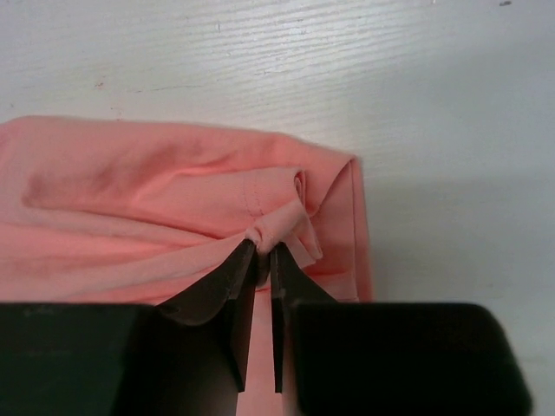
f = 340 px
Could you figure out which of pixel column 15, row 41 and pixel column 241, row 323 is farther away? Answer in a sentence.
Of the two, pixel column 15, row 41 and pixel column 241, row 323, the farther is pixel column 15, row 41.
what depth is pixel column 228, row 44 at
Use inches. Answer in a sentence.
By my estimate, pixel column 228, row 44 is 6.7 inches from the camera.
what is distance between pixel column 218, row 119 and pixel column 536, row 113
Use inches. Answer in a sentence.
The distance separating pixel column 218, row 119 and pixel column 536, row 113 is roughly 5.8 inches.
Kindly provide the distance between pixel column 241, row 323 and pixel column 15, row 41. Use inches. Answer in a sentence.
The actual distance between pixel column 241, row 323 and pixel column 15, row 41 is close to 8.5 inches.
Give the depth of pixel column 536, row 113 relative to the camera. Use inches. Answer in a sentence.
Pixel column 536, row 113 is at a depth of 5.8 inches.
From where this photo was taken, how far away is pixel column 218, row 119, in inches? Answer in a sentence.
The z-distance from the camera to pixel column 218, row 119 is 7.1 inches.
